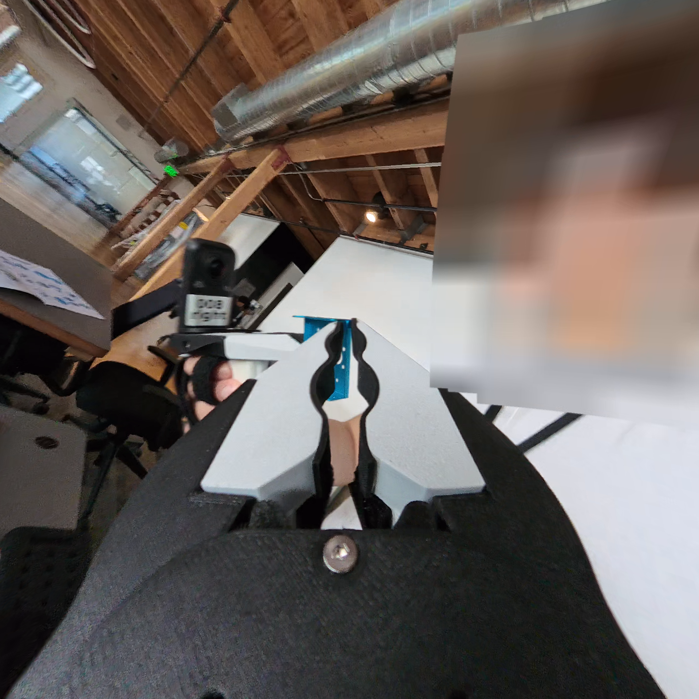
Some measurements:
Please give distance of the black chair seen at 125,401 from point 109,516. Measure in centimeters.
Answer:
They're about 54.0 cm apart.
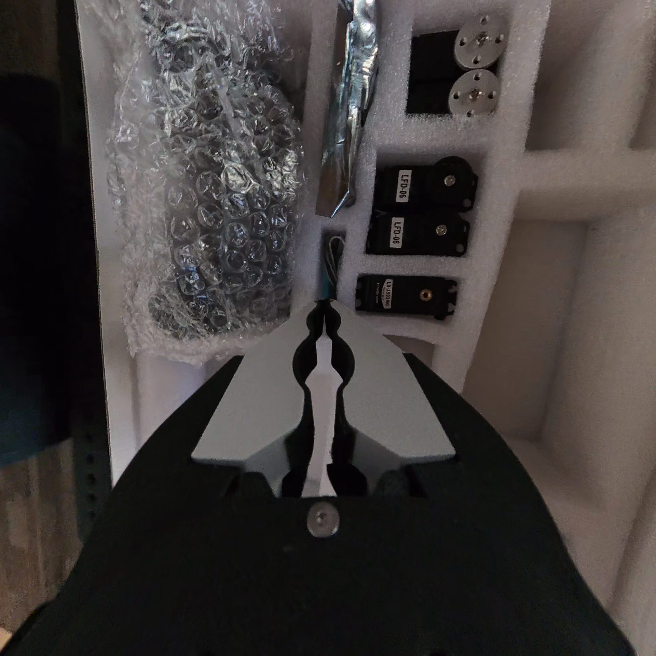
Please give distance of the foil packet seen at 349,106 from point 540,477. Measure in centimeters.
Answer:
They're about 21.0 cm apart.
